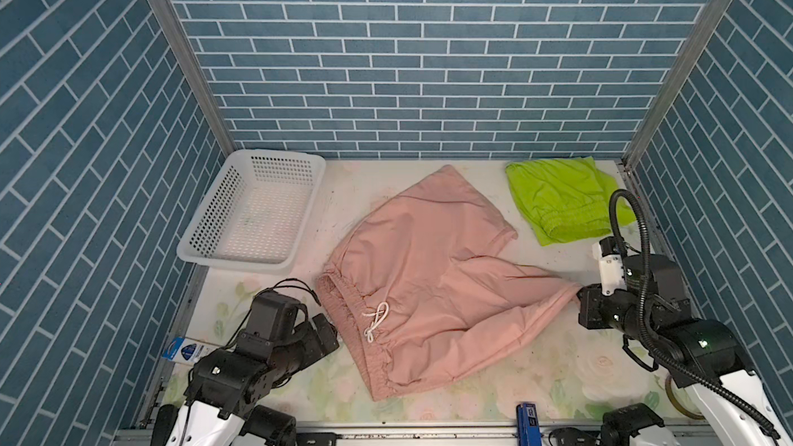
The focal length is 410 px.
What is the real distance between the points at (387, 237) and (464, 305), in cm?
27.2
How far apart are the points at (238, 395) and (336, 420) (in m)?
0.367
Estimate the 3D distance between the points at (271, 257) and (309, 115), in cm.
40.6
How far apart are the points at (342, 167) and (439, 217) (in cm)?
35.0
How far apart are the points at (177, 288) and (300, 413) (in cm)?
43.6
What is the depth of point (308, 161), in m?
1.123
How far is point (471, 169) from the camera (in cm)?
124.5
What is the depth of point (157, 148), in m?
0.921
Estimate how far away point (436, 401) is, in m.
0.818
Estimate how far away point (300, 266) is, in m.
1.015
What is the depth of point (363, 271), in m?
0.983
